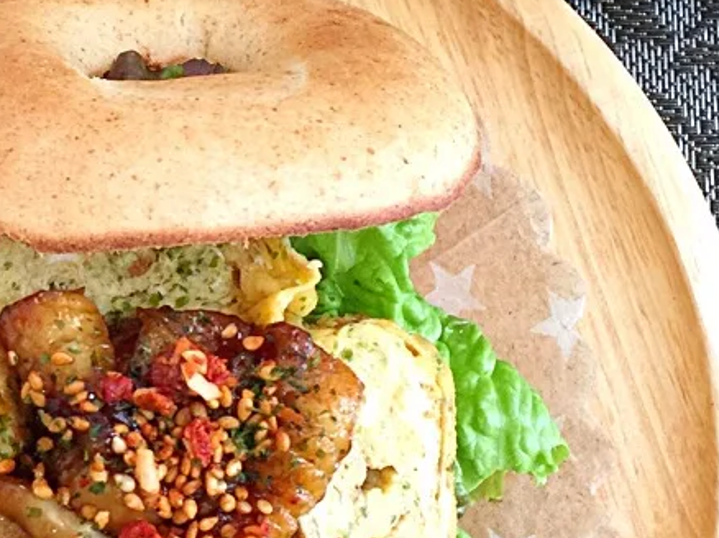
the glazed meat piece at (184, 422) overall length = 0.05 meters
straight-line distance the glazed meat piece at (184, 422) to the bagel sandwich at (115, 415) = 0.01 meters
